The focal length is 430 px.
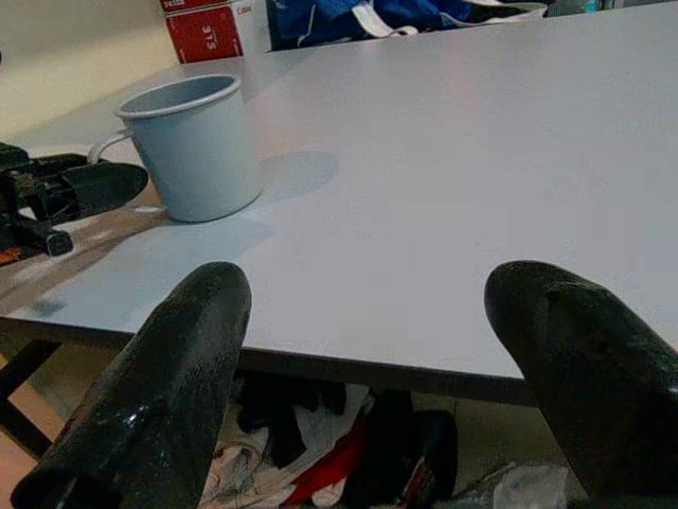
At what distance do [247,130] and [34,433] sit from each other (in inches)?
20.57

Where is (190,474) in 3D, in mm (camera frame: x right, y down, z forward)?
(-23, 36, 67)

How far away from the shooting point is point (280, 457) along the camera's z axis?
24.12 inches

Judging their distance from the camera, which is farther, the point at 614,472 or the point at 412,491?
the point at 412,491

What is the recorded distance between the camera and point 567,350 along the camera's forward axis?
0.07 metres

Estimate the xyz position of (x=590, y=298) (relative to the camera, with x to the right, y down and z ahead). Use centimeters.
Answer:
(4.3, 0.9, 7.3)

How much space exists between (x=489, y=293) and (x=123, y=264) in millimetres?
244

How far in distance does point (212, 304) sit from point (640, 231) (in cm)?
22.0

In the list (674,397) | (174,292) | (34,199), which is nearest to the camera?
(674,397)

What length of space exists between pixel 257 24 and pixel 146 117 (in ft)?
2.25

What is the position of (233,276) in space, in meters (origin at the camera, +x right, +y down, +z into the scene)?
(-0.022, 0.006, 0.090)

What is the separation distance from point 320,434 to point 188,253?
47.2 centimetres

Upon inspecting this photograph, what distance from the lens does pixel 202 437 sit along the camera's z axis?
71 millimetres

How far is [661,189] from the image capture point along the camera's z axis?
23.7 centimetres

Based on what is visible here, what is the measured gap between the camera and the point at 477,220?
0.804 feet

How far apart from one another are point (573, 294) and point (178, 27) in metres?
0.93

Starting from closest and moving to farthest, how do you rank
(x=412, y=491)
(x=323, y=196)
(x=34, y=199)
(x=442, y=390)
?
(x=442, y=390)
(x=34, y=199)
(x=323, y=196)
(x=412, y=491)

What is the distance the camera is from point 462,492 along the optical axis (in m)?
0.72

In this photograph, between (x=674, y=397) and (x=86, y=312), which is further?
(x=86, y=312)

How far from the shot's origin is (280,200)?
0.31 m

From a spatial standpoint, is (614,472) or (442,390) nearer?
(614,472)

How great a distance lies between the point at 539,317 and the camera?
81mm

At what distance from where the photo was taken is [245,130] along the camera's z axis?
28.8 centimetres
